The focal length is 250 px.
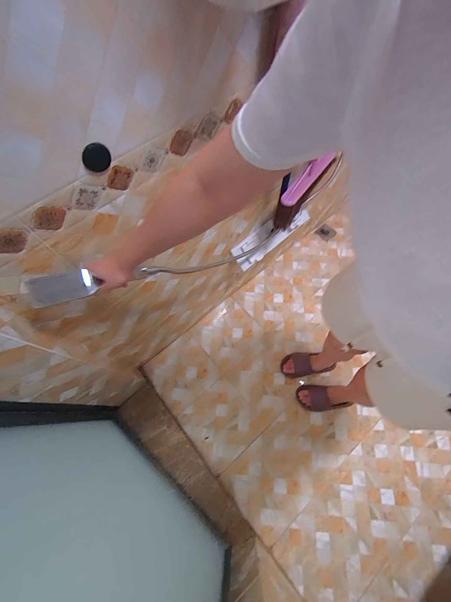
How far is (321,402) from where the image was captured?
3.667 ft

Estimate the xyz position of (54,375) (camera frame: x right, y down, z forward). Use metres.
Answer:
(-0.435, 0.189, 0.636)

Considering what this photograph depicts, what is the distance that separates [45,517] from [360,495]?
1.137 m

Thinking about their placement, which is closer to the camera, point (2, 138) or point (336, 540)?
point (2, 138)

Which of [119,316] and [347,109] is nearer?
[347,109]

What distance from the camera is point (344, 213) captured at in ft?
4.897

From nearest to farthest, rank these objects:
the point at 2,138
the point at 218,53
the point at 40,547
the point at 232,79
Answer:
the point at 2,138 < the point at 218,53 < the point at 232,79 < the point at 40,547

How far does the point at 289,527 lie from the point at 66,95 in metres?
1.412

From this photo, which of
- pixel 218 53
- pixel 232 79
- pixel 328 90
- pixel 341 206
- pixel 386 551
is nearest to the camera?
pixel 328 90

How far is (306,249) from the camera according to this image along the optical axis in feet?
4.801

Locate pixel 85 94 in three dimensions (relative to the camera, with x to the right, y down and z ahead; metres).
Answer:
(-0.209, -0.308, 0.371)

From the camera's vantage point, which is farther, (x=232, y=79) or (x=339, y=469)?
(x=339, y=469)

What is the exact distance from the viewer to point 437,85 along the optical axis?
0.157 metres

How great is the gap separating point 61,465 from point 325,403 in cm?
106.0

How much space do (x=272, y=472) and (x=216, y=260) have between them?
91.4cm

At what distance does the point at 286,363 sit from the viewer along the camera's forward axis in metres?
1.207

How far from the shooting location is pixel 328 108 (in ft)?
0.646

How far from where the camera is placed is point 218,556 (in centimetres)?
85.4

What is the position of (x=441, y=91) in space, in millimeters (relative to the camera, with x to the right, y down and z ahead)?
(137, -133, 158)

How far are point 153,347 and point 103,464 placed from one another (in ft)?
1.584

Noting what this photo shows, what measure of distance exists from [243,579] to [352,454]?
61.0 centimetres

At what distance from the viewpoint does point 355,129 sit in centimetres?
19.9

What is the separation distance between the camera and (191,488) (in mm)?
1009
